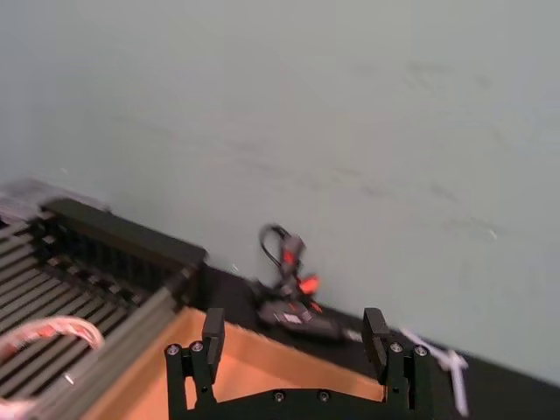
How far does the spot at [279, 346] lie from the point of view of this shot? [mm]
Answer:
316 mm.
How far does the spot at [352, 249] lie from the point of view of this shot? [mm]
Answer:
384 mm.
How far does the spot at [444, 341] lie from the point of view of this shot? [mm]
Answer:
392 mm.
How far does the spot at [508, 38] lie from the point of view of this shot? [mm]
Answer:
263 mm.
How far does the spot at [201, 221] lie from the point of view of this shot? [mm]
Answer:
450 mm.
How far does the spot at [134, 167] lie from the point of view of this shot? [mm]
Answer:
458 mm.
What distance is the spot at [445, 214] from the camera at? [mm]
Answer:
332 mm.
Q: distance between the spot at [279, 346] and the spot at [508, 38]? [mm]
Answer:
317 mm.
